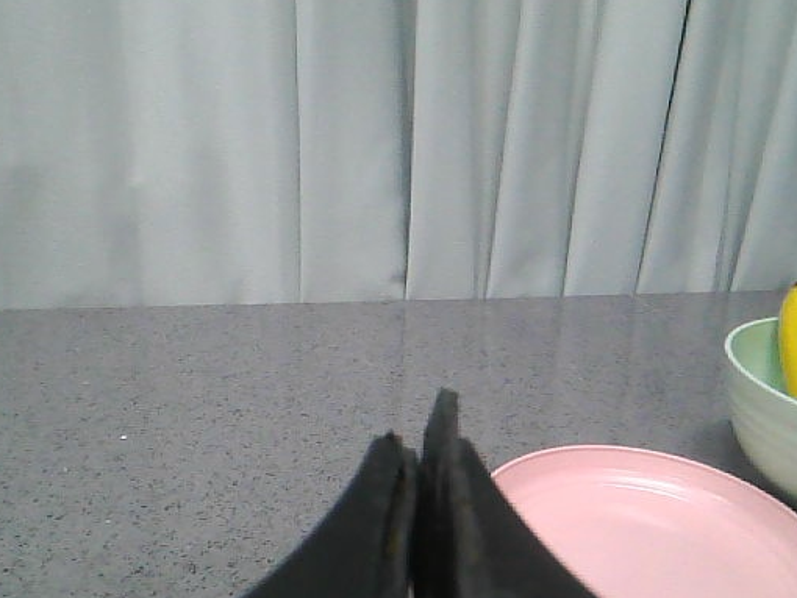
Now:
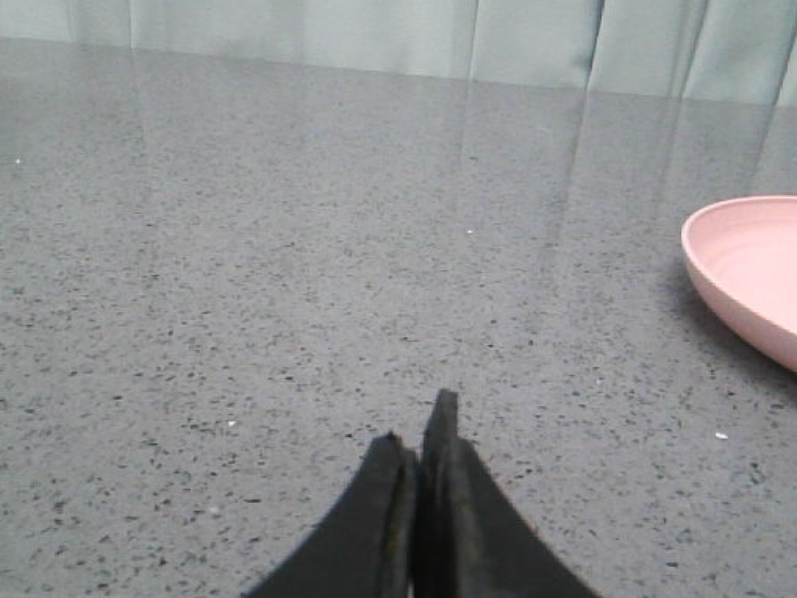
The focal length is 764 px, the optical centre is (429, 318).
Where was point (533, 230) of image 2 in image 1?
hidden
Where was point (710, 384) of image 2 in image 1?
out of view
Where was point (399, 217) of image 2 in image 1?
[238, 510]
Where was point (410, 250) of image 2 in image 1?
[248, 552]
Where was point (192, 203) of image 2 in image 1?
[45, 530]
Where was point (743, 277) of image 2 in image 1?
hidden
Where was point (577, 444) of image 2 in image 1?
out of view
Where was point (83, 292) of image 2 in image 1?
out of view
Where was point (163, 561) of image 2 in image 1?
out of view
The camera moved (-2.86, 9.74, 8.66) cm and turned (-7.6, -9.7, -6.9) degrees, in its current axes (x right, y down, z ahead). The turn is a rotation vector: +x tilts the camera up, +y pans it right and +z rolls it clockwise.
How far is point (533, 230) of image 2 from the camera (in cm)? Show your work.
Same point in image 1: hidden, so can't triangulate
Depth ≈ 40.8 cm
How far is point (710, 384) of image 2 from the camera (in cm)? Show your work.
Same point in image 1: out of view, so can't triangulate
Depth ≈ 28.1 cm
